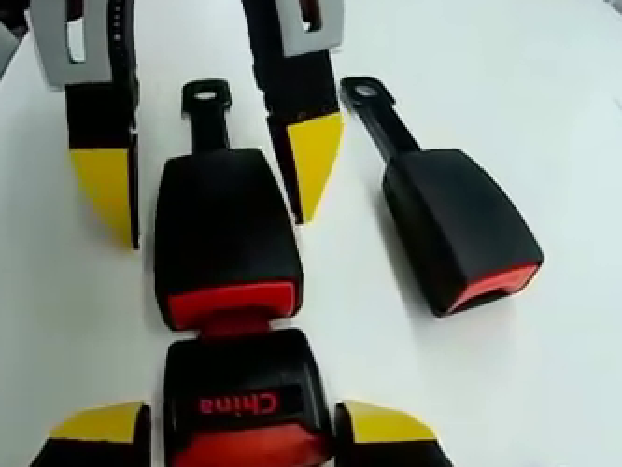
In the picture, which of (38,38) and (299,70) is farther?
(299,70)

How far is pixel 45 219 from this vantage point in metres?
0.157

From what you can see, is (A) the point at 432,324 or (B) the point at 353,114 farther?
(B) the point at 353,114

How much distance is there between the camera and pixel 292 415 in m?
0.102

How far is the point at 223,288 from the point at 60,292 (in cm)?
7.7

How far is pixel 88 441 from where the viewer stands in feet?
0.235

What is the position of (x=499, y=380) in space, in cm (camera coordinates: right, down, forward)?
(8.3, 6.0, 14.7)

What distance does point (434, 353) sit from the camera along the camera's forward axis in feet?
0.491

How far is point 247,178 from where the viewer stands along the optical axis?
0.149m

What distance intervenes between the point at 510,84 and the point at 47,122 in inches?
13.46

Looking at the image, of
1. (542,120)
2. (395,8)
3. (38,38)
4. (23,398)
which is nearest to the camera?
(38,38)

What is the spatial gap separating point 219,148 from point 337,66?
0.119 m

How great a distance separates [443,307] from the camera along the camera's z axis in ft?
0.490

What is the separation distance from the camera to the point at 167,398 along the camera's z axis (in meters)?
0.104

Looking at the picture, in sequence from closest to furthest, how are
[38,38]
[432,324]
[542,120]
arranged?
[38,38] < [432,324] < [542,120]

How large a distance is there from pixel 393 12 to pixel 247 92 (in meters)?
0.192

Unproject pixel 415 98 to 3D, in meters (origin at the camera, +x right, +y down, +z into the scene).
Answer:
(0.072, -0.087, 0.244)

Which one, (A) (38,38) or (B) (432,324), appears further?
(B) (432,324)

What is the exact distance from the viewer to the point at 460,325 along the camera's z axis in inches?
6.24

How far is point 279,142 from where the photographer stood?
13.8cm

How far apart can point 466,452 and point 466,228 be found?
87 mm

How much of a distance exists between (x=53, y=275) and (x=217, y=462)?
0.354 feet

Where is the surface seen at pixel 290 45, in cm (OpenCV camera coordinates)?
(-0.4, -6.0, 11.6)
